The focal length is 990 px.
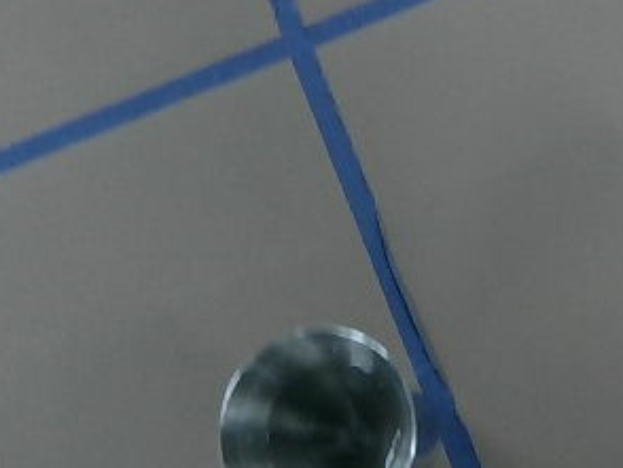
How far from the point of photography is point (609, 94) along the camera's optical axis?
0.364 metres

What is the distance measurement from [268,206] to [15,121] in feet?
0.357

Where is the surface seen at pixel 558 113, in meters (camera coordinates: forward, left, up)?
(0.366, -0.094, 0.046)

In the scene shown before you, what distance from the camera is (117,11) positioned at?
410 mm

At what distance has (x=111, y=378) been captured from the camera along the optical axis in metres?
0.376

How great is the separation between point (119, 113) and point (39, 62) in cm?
4.2

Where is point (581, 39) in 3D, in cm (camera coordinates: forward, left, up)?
(37.1, -10.5, 7.6)

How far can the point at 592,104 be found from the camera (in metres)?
0.364

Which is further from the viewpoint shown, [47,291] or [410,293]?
[47,291]

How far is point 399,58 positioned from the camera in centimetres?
38.3

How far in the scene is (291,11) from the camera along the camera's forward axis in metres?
0.396

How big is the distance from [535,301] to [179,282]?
0.433 ft

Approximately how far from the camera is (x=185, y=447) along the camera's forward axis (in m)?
0.365

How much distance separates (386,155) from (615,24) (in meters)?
0.104

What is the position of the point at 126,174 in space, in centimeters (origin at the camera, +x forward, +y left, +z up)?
(39.3, 7.1, 2.3)

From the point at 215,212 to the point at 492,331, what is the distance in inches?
4.48

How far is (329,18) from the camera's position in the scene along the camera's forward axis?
39.3 centimetres

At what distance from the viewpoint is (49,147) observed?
1.318 ft
